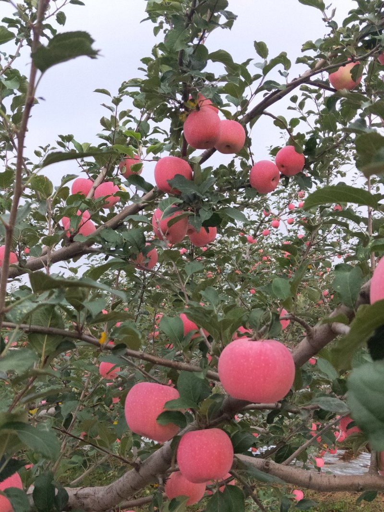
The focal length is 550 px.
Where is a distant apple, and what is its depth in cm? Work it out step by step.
Location: (205, 455)
Endpoints: (178, 466), (231, 443)
Span in the image = sqrt((231 - 178)^2 + (466 - 443)^2) = 58 px
Real span: about 7.8 cm
Depth = focal length * real span / span in the image = 550 * 7.8 / 58 = 74.0 cm
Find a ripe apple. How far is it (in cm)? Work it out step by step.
Location: (256, 369)
Endpoints: (219, 364), (294, 375)
Span in the image = sqrt((294 - 219)^2 + (375 - 364)^2) = 76 px
Real span: about 9.6 cm
Depth = focal length * real span / span in the image = 550 * 9.6 / 76 = 69.5 cm
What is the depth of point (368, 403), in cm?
39.7
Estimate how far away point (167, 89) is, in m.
1.017
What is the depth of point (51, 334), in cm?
68.3
